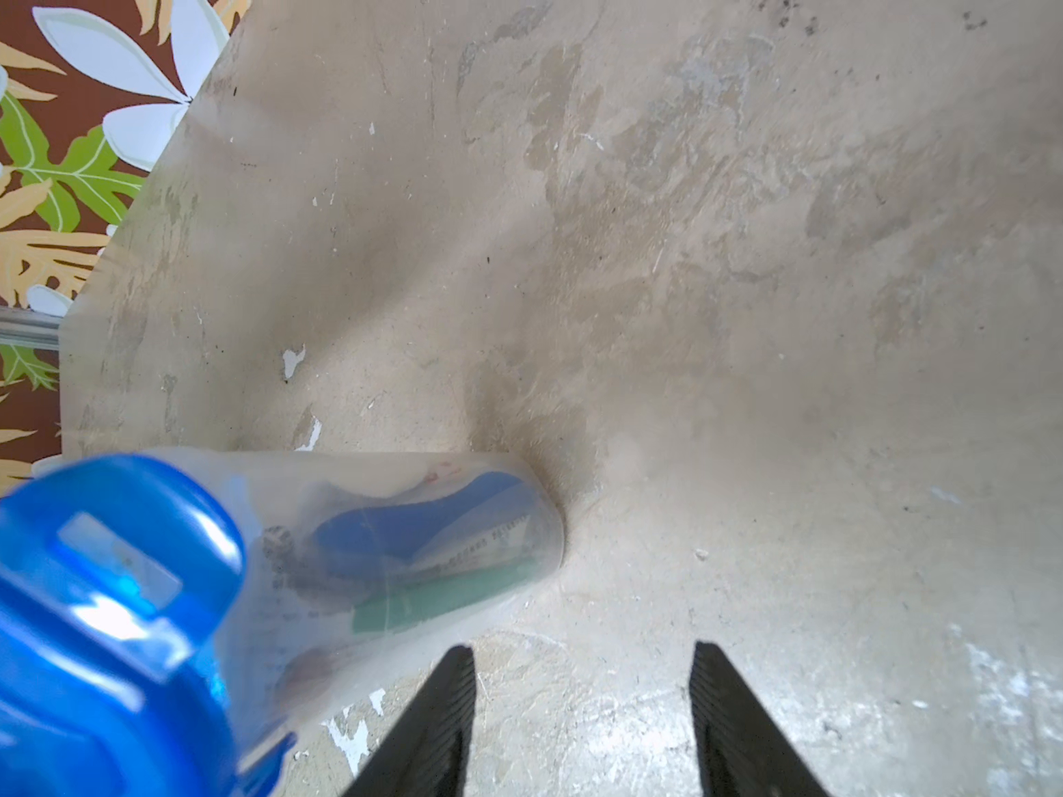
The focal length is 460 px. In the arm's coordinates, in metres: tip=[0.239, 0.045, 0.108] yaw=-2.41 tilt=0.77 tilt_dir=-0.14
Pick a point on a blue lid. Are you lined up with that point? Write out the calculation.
Blue lid: at (77, 593)
Going straight down, the gripper lands at: (715, 571)
Error right in the image ≈ -0.075 m
Error up in the image ≈ 0.016 m, after correcting for the viewing angle (in raw pixels, the point is below the landing spot)
Image right, in the arm's axes = (cos(yaw), sin(yaw)) = (cos(-2.41), sin(-2.41)) = (-0.744, -0.668)
Image up, in the arm's axes = (-sin(yaw), cos(yaw)) = (0.668, -0.744)
Move = error right × image right + error up × image up = -0.075 × (-0.744, -0.668) + 0.016 × (0.668, -0.744) = (0.066, 0.038) m
Goal = tip + move = (0.239, 0.045) + (0.066, 0.038) = (0.305, 0.083) m
Distance to move = √(0.066² + 0.038²) = 0.076 m
Lined up (within 0.02 m)? 0.076 ≥ 0.02, so no
